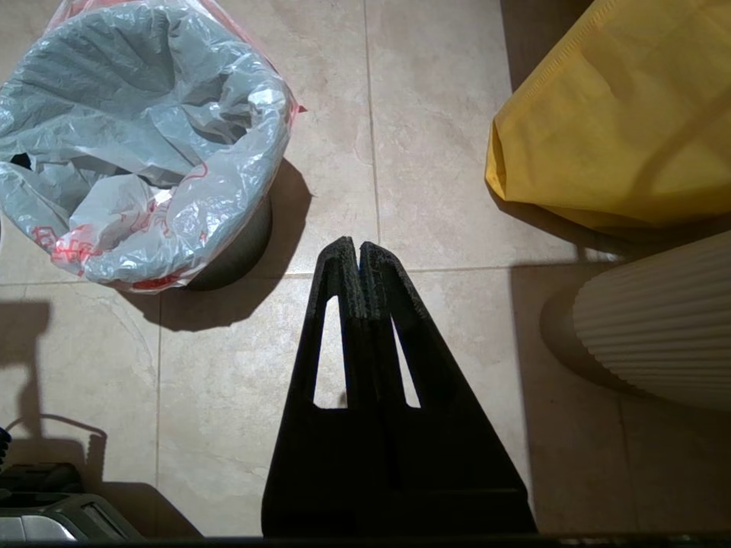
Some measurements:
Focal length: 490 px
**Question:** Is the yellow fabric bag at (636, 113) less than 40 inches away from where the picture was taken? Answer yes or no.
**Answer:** yes

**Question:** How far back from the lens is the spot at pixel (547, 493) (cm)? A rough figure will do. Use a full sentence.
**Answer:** The spot at pixel (547, 493) appears at a camera distance of 65 centimeters.

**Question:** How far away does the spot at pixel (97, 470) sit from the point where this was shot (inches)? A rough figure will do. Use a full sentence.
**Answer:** From the viewpoint of this photo, the spot at pixel (97, 470) is 24 inches away.

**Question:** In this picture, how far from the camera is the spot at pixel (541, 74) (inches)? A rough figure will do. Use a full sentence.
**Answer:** The estimated depth of the spot at pixel (541, 74) from the camera is 23 inches.

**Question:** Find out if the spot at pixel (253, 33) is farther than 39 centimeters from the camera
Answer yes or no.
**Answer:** yes

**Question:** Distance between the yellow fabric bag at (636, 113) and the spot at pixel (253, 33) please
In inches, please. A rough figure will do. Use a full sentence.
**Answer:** The yellow fabric bag at (636, 113) and the spot at pixel (253, 33) sit about 21 inches from each other.

